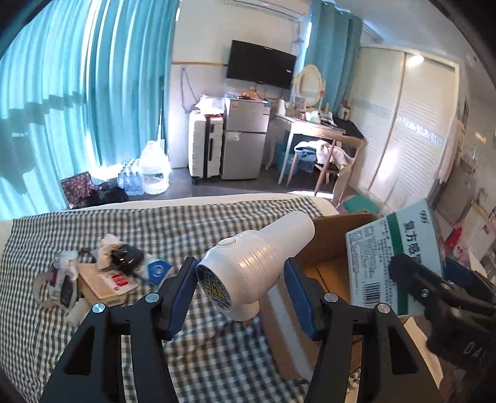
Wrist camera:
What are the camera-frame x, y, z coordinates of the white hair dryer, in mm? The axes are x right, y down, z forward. 3, 28, 98
